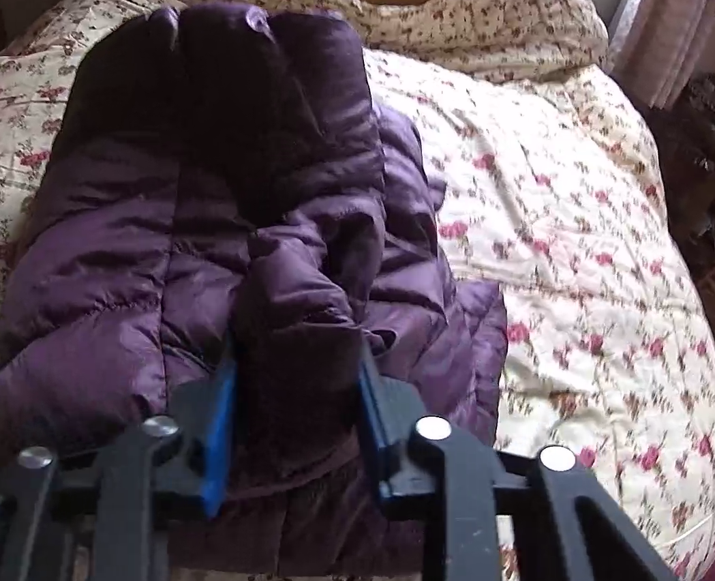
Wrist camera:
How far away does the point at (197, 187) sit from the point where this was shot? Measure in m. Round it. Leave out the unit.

0.17

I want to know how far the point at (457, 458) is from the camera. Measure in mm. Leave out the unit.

72

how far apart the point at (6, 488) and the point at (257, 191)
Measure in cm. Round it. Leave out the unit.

15

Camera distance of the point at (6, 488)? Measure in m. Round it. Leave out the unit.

0.05

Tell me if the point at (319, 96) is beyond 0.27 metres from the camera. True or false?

false

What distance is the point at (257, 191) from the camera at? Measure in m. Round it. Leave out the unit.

0.17

